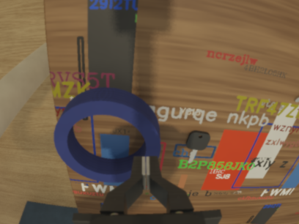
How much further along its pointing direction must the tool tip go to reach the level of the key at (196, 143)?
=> About 6.1 centimetres
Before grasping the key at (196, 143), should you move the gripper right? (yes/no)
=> Yes
